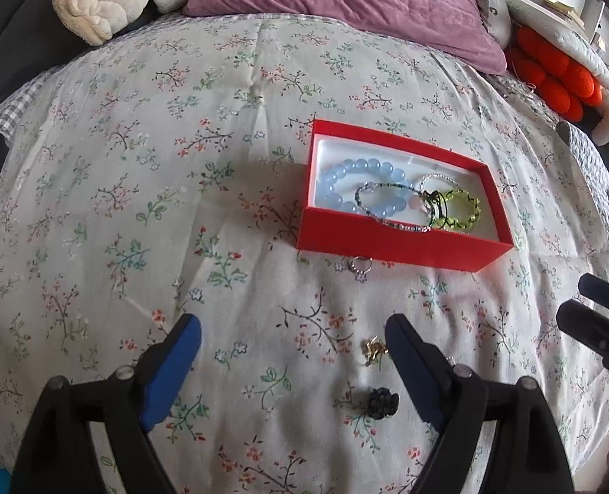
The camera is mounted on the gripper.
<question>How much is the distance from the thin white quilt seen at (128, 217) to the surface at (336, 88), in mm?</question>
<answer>Straight line: 284 mm.</answer>
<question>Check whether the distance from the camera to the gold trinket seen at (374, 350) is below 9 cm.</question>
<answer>No.</answer>
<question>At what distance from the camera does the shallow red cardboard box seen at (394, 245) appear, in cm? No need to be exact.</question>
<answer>Maybe 19 cm.</answer>
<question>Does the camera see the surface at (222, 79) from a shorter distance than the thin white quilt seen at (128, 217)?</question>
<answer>No.</answer>
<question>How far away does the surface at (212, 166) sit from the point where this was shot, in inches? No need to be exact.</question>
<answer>Estimated at 9 in.</answer>
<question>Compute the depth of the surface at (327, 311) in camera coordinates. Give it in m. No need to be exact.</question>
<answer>About 0.19 m.</answer>
